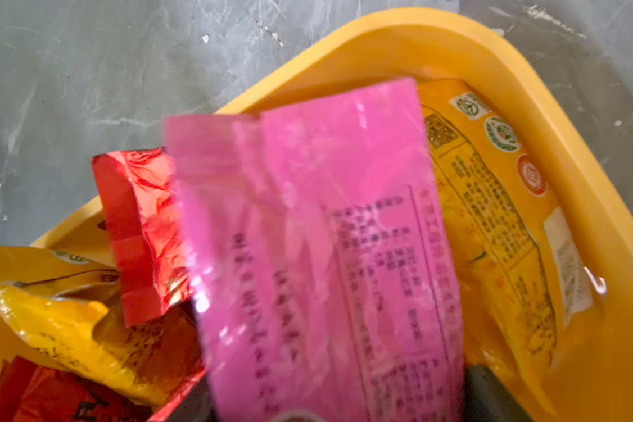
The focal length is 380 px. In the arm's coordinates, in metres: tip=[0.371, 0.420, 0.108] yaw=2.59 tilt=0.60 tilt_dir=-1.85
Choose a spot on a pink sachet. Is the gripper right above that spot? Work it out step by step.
Pink sachet: at (321, 266)
Where the gripper would land: (341, 384)
Error right in the picture ~ 0.001 m
Error up in the picture ~ 0.030 m
Picture right, in the arm's axes = (cos(yaw), sin(yaw)) = (cos(2.59), sin(2.59)) = (-0.852, 0.524)
Picture up, in the arm's axes = (-sin(yaw), cos(yaw)) = (-0.524, -0.852)
Move = error right * picture right + error up * picture up = 0.001 * (-0.852, 0.524) + 0.030 * (-0.524, -0.852) = (-0.017, -0.025) m
New position = tip + move = (0.371, 0.420) + (-0.017, -0.025) = (0.354, 0.395) m
Length of the move = sqrt((-0.017)**2 + (-0.025)**2) = 0.030 m
Lined up (within 0.02 m)? 0.030 >= 0.02, so no
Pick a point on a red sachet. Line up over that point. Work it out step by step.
Red sachet: at (134, 175)
Where the gripper would land: (341, 384)
Error right in the picture ~ -0.070 m
Error up in the picture ~ 0.051 m
Picture right, in the arm's axes = (cos(yaw), sin(yaw)) = (cos(2.59), sin(2.59)) = (-0.852, 0.524)
Picture up, in the arm's axes = (-sin(yaw), cos(yaw)) = (-0.524, -0.852)
Move = error right * picture right + error up * picture up = -0.070 * (-0.852, 0.524) + 0.051 * (-0.524, -0.852) = (0.033, -0.080) m
New position = tip + move = (0.371, 0.420) + (0.033, -0.080) = (0.404, 0.340) m
Length of the move = sqrt(0.033**2 + (-0.080)**2) = 0.087 m
Lined up before the move (within 0.02 m)? 0.087 >= 0.02, so no
